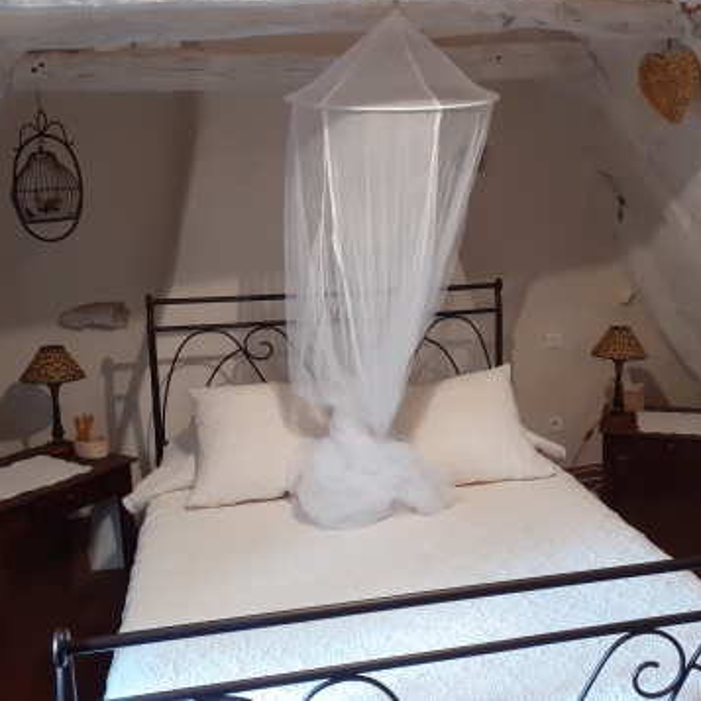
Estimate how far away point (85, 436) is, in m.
3.299
